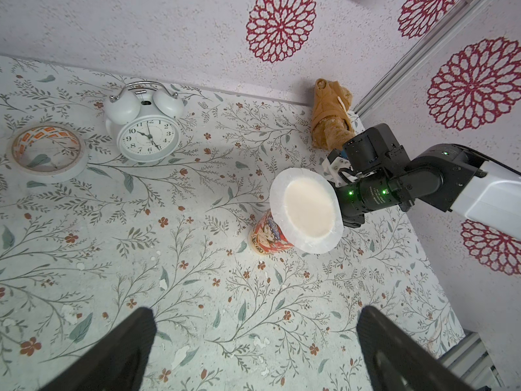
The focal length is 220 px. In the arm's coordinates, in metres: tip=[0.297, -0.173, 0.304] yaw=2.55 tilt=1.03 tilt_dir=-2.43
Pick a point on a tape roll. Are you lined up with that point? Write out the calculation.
Tape roll: at (48, 152)
Where the gripper would land if it went straight down: (184, 321)
Error right in the image ~ -0.246 m
Error up in the image ~ 0.225 m
Image right, in the arm's axes = (cos(yaw), sin(yaw)) = (cos(2.55), sin(2.55)) = (-0.830, 0.558)
Image up, in the arm's axes = (-sin(yaw), cos(yaw)) = (-0.558, -0.830)
Move = error right * image right + error up * image up = -0.246 * (-0.830, 0.558) + 0.225 * (-0.558, -0.830) = (0.079, -0.324) m
New position = tip + move = (0.297, -0.173) + (0.079, -0.324) = (0.376, -0.497) m
Length of the move = sqrt(0.079**2 + (-0.324)**2) = 0.333 m
Lined up (within 0.02 m)? 0.333 >= 0.02, so no
